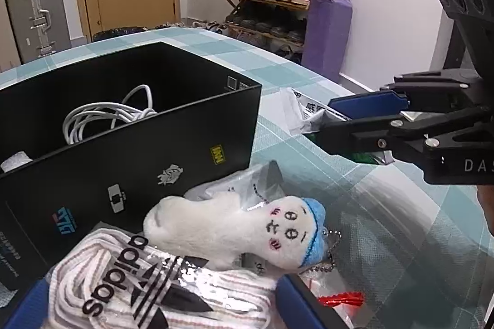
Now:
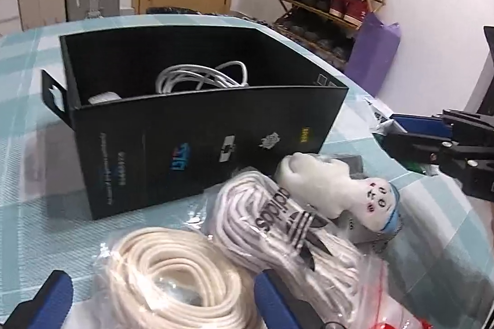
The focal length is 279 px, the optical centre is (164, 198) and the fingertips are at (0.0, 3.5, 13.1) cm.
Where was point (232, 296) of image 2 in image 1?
out of view
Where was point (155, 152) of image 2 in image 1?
[33, 224]
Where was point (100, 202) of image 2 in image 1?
[7, 276]
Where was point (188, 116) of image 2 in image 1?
[60, 179]
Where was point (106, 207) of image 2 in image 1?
[15, 279]
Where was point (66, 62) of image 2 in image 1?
out of view
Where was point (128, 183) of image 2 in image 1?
[23, 256]
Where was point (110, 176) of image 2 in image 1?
[2, 254]
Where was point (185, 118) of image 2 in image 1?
[57, 181]
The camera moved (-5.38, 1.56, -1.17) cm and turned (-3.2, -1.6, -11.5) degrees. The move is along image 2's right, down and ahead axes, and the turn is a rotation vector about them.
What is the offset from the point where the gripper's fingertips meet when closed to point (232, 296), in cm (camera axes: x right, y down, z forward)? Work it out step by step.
Match in image 1: out of view, so can't triangulate
Depth by eye ~ 11.2 cm
Right of the camera ~ 2.9 cm
Down from the camera ~ 4.2 cm
Offset = (right, down, depth) - fingertips = (2.9, 4.2, 11.2) - (0.0, 3.5, 13.1) = (2.9, 0.7, -1.9) cm
Between the fingers? maybe
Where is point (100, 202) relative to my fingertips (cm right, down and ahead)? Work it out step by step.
Match in image 1: (7, 276)
Lens distortion: too large to triangulate
Depth by eye ~ 14.7 cm
Right of the camera = (x - centre x) * depth / focal length = (100 - 164) * 14.7 / 279 = -3.4 cm
Down from the camera = (y - centre y) * depth / focal length = (202 - 198) * 14.7 / 279 = 0.2 cm
Offset = (right, down, depth) - fingertips = (-3.4, 0.2, 14.7) - (0.0, 3.5, 13.1) = (-3.4, -3.3, 1.6) cm
Between the fingers? no
